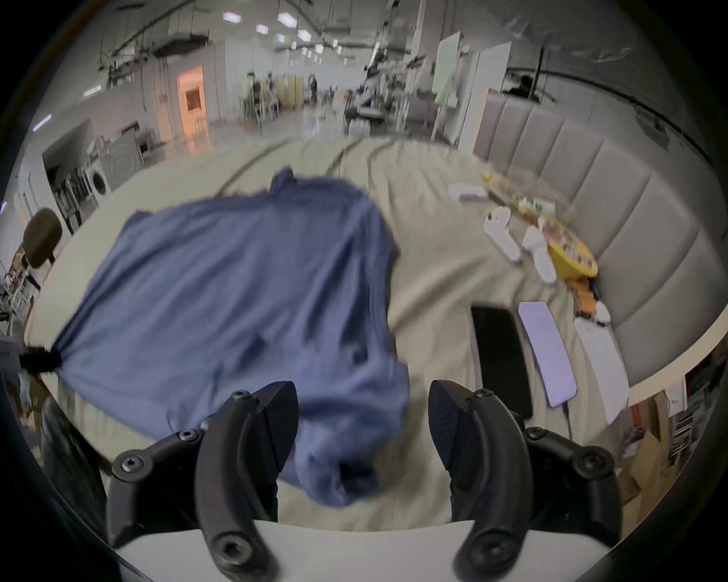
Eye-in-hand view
(1) Checking: how far is point (316, 211) from my camera right now?
Solution: 36.7 cm
(2) Checking: how far is point (444, 191) from my camera right now?
Solution: 48.2 cm
(3) Checking: how far is point (410, 342) from my camera right now?
Solution: 23.2 cm
(4) Checking: how far is point (308, 113) from my camera right now?
Solution: 404.0 cm
(5) Checking: how far is point (477, 327) from my camera right now?
Solution: 24.3 cm
